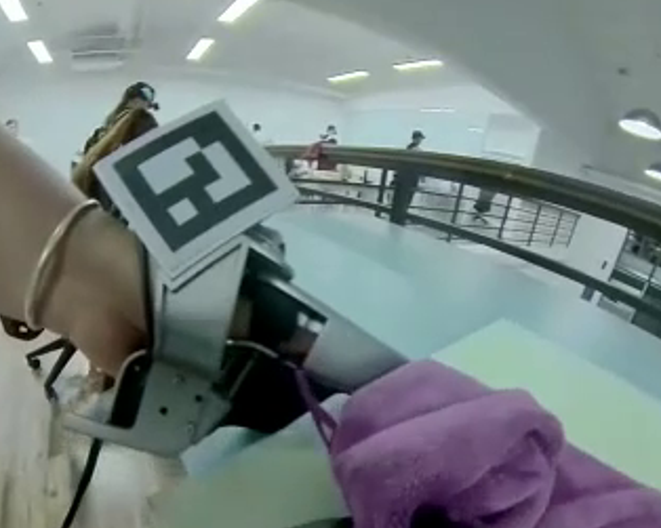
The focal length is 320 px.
i need the depth for the purple cloth at (478, 453)
Answer: 80 mm.
the depth at pixel (318, 379)?
Answer: 150 mm.
between pixel (352, 158) and pixel (354, 291) which is further from camera
Answer: Pixel (352, 158).
